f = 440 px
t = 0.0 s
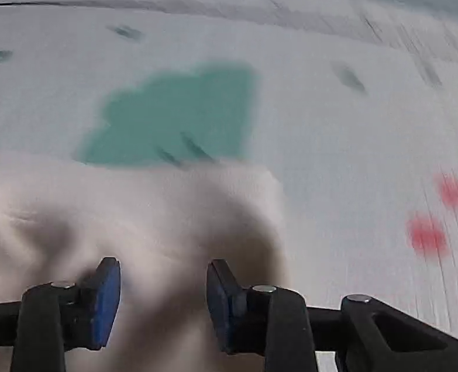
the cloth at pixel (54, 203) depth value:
16.1 cm
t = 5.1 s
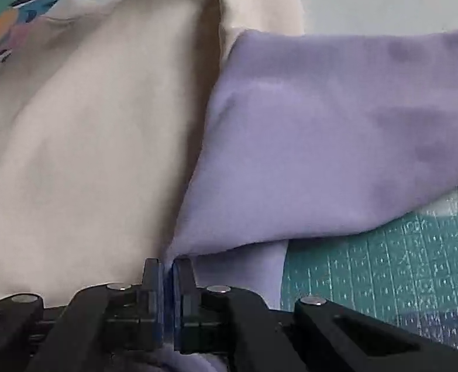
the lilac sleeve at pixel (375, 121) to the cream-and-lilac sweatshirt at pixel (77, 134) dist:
18.9 cm
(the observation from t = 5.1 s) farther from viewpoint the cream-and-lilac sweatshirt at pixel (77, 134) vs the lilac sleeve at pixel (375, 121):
The cream-and-lilac sweatshirt
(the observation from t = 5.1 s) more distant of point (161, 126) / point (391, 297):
Point (161, 126)
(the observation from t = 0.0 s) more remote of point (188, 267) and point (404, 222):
Point (404, 222)
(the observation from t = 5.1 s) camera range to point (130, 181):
23.5 cm
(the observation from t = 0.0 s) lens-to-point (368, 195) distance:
23.0 cm
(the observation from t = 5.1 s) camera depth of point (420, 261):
17.3 cm
